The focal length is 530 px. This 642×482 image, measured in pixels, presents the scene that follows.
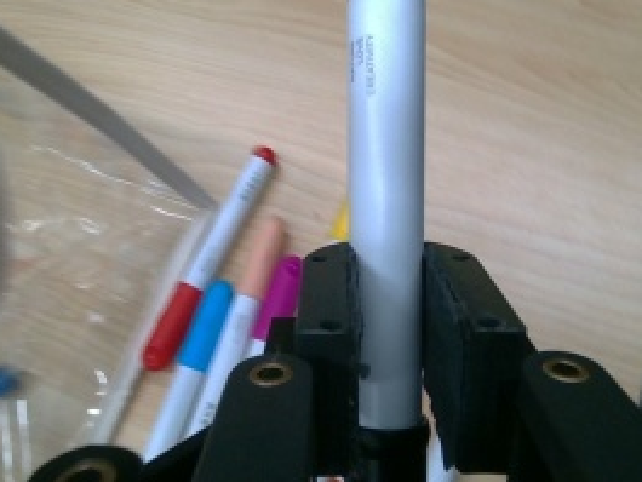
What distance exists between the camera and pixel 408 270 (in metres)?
0.094

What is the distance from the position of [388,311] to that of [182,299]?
201mm

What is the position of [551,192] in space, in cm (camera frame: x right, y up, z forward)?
(12.5, 2.6, 28.1)

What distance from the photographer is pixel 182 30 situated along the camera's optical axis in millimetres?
360

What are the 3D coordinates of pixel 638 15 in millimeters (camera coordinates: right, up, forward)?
(192, 136, 311)

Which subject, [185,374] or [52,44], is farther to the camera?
[52,44]

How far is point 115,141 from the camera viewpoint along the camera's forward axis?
0.231 metres

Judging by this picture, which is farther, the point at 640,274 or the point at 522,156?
the point at 522,156

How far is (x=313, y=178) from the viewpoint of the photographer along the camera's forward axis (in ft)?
1.004

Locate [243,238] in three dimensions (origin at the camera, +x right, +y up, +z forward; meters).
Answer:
(-0.043, 0.001, 0.298)

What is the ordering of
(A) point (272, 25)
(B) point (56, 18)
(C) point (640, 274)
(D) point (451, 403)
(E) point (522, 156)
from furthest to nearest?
(B) point (56, 18) → (A) point (272, 25) → (E) point (522, 156) → (C) point (640, 274) → (D) point (451, 403)

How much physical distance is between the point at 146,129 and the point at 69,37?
0.103 metres

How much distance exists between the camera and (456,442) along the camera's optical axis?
0.074m

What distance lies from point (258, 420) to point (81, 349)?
0.263 metres

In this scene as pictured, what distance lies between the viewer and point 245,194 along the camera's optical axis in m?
0.294

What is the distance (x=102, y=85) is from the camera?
0.353m

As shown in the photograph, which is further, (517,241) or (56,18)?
(56,18)

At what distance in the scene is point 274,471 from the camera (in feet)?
0.172

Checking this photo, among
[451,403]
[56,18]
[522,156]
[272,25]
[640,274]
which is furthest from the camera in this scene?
[56,18]

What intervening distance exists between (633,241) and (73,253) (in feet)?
1.014

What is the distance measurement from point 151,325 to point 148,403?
0.130 ft

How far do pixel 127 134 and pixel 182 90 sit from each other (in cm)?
12.1

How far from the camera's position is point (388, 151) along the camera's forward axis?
0.304 feet
